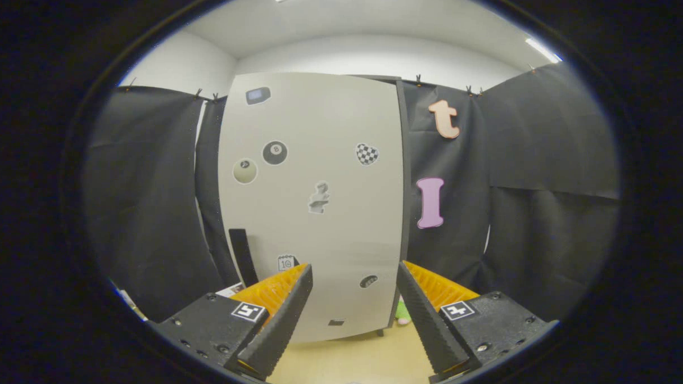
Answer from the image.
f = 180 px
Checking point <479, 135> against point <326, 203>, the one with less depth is point <326, 203>.
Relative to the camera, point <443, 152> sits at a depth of 34.4 inches.
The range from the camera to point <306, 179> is 12.5 inches.
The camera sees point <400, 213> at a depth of 15.0 inches.
